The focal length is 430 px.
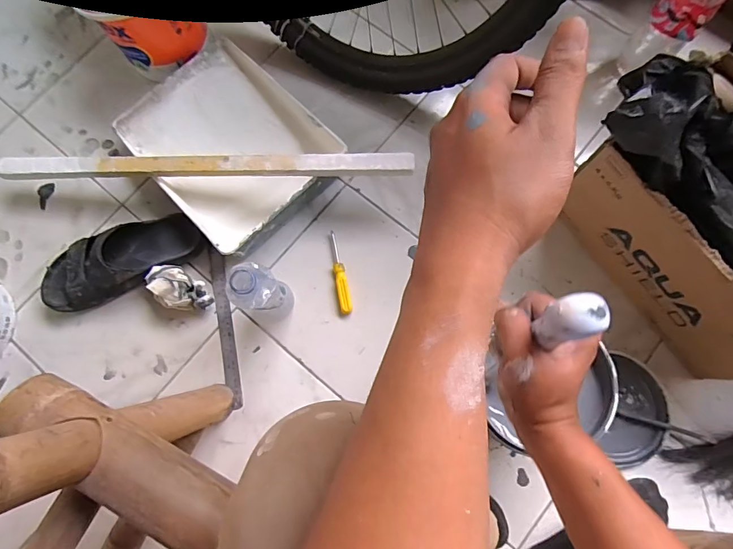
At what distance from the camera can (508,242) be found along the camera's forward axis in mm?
203

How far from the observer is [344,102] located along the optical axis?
82.9cm

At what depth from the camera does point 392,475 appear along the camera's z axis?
18.3cm

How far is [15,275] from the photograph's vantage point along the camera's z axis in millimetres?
773

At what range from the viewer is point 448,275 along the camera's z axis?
0.656 ft

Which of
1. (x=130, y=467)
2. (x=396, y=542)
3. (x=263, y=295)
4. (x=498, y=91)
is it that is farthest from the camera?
(x=263, y=295)

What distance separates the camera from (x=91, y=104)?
828 mm

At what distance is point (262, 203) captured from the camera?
0.784 meters

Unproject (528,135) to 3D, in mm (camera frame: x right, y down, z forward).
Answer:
(77, -66, 205)

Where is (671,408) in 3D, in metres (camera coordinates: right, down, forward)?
(0.497, 0.219, 0.703)

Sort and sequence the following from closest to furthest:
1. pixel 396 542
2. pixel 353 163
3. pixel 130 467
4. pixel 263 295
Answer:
1. pixel 396 542
2. pixel 130 467
3. pixel 263 295
4. pixel 353 163

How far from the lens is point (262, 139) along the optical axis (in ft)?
2.632

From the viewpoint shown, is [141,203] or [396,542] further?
[141,203]

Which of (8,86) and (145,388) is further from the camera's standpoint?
(8,86)

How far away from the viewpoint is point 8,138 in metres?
0.828

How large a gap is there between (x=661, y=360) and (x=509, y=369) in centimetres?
57.8

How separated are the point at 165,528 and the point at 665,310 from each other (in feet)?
2.372

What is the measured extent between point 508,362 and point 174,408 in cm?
42.0

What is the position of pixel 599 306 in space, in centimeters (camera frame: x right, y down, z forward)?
(13.6, 1.9, 25.2)

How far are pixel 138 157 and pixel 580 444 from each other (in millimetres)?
764

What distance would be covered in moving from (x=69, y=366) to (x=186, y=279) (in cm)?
25.5

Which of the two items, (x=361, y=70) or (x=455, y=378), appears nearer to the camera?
(x=455, y=378)

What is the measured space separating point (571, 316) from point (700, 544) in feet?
1.330
